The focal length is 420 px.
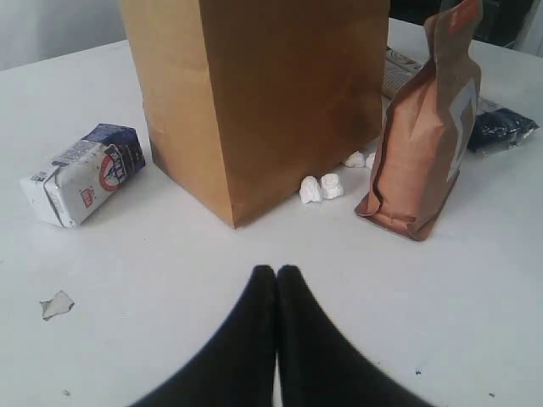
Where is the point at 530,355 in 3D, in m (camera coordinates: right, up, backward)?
(0.167, -0.110, -0.271)

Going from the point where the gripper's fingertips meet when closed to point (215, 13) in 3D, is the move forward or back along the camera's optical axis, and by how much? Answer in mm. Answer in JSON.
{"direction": "forward", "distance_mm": 135}

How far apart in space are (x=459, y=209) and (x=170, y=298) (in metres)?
0.266

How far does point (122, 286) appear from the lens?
1.033 ft

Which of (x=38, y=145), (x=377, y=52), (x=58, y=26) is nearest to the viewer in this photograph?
(x=377, y=52)

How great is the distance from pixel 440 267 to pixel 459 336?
0.061 metres

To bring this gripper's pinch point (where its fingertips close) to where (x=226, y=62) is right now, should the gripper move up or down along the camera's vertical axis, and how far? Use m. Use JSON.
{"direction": "up", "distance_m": 0.112}

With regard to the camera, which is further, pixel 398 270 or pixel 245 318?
pixel 398 270

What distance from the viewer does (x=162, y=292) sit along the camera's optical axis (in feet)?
1.019

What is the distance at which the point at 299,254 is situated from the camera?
341 mm

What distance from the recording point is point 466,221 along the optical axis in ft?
1.228

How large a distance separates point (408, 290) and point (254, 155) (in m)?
0.156

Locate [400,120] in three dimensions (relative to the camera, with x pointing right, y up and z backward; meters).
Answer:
(0.094, 0.046, -0.306)

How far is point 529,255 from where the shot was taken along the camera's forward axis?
1.120 feet

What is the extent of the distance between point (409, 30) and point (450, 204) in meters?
0.555

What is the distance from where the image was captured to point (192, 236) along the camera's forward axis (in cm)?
35.9

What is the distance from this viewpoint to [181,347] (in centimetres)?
27.5

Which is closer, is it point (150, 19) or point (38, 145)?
point (150, 19)

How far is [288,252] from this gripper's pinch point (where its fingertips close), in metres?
0.225

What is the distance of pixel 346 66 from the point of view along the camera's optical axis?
0.373m

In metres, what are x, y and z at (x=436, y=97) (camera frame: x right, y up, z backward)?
(0.114, 0.060, -0.289)

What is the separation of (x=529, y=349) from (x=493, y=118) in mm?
283

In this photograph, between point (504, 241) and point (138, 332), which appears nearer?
point (138, 332)

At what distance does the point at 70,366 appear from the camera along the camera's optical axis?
26.4 cm

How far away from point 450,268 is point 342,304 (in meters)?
0.096

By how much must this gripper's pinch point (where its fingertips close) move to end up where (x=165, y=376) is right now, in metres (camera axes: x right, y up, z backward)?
(-0.066, -0.086, -0.139)

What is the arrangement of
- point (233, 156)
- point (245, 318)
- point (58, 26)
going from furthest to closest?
point (58, 26) > point (233, 156) > point (245, 318)
